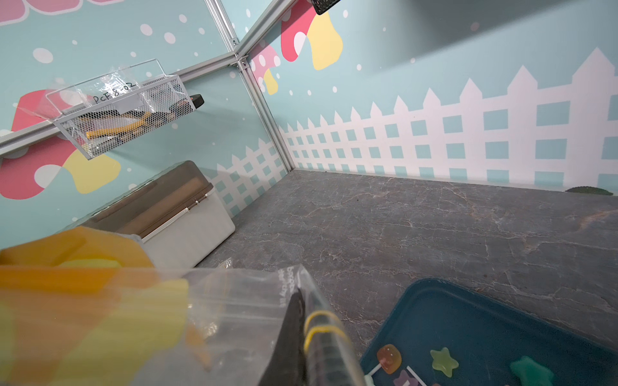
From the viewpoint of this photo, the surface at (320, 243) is 16.8 inches away.
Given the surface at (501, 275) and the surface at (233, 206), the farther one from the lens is the surface at (233, 206).
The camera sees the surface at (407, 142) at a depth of 19.1 inches.
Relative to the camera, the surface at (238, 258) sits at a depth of 19.7 inches.
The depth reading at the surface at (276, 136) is 33.6 inches.
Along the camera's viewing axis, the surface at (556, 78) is 11.3 inches out.
